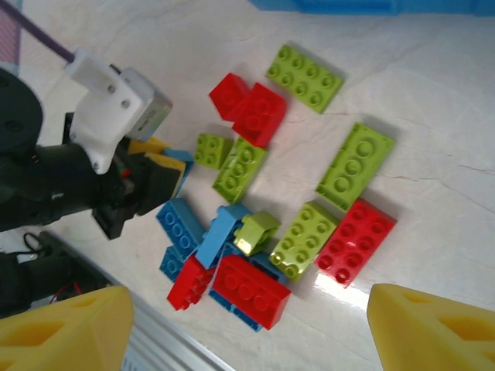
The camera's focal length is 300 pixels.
How far forward, along the gripper's axis, is the oblong lime green brick @ (313, 226) from the tips of the jaws? Answer: 13.9 centimetres
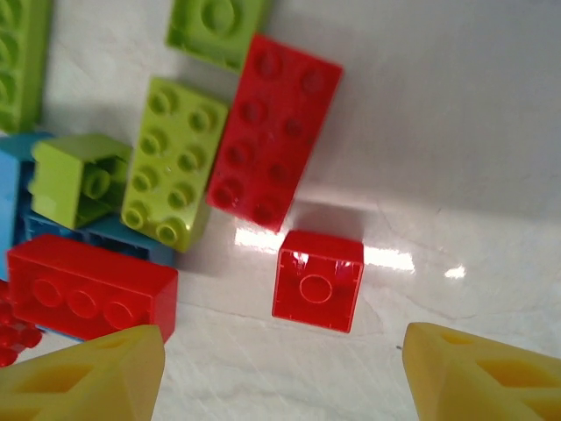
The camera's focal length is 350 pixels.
How far forward, along the gripper's axis, is the lime green brick @ (164, 206) from the tips of the jaws? Answer: 5.9 centimetres
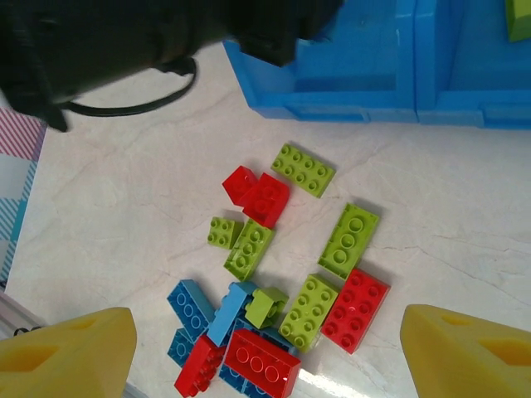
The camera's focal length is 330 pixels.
How far forward, along the gripper's axis, is the oblong lime green brick @ (304, 318) from the tips of the jaws? Answer: 14.8 centimetres
